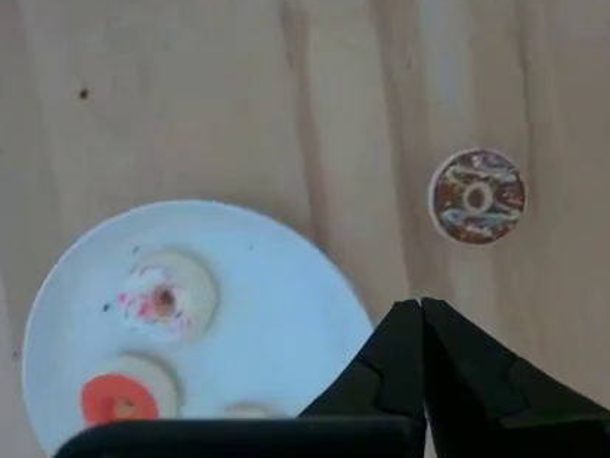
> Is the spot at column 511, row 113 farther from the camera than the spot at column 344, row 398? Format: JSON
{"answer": true}
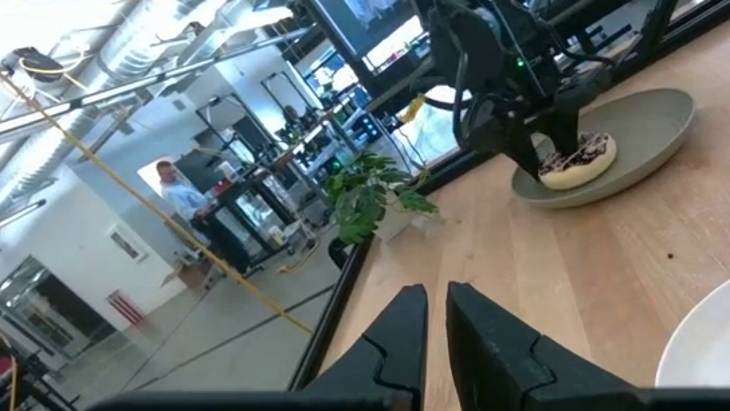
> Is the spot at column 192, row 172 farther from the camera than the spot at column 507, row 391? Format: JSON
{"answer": true}
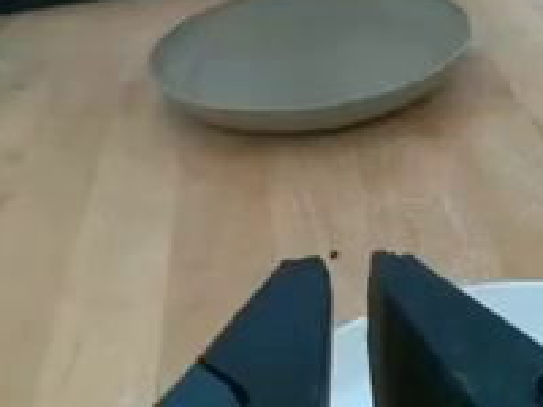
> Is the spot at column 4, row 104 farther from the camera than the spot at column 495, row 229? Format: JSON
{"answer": true}
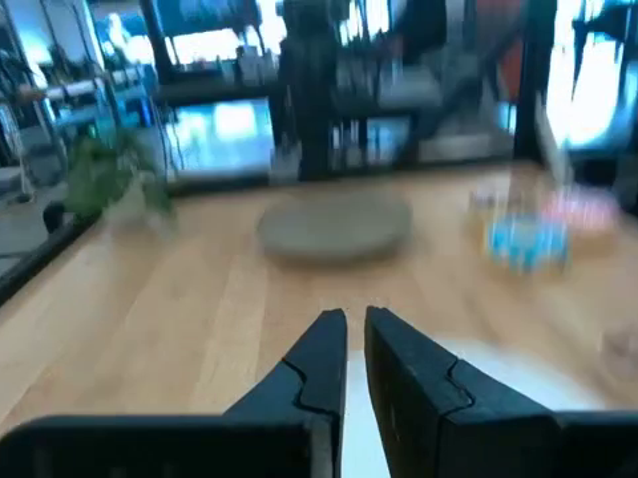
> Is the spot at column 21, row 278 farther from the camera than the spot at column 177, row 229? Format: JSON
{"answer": false}
